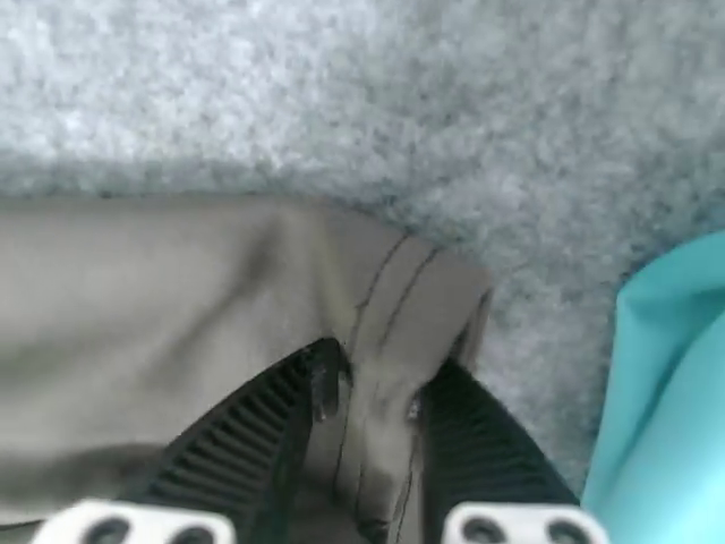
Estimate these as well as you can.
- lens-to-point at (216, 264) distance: 0.109 m
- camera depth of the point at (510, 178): 0.101 m
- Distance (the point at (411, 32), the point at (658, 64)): 0.043 m
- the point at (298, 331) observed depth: 0.122 m
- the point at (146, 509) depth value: 0.074 m
